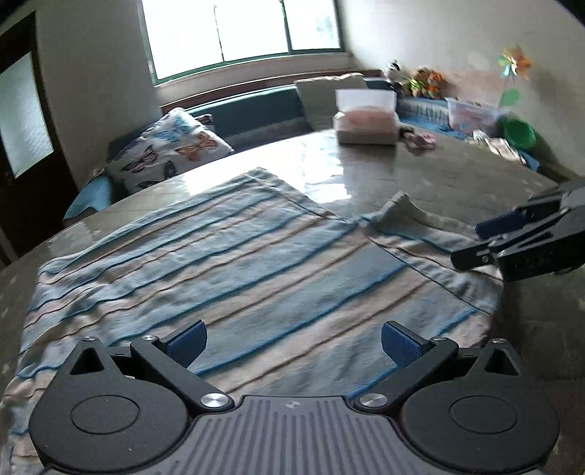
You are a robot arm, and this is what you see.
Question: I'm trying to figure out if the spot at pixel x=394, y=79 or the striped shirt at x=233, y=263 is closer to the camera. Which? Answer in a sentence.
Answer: The striped shirt at x=233, y=263 is closer to the camera.

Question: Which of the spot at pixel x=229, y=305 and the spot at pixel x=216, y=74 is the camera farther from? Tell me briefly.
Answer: The spot at pixel x=216, y=74, I'd say.

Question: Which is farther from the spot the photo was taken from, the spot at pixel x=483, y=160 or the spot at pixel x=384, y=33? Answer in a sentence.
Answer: I think the spot at pixel x=384, y=33.

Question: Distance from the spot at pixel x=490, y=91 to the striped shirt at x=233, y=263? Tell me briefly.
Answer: About 2.16 meters.

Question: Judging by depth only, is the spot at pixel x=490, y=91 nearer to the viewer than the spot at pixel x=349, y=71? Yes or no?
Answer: Yes.

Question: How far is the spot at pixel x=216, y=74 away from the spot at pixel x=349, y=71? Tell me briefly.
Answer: Roughly 1.32 meters.

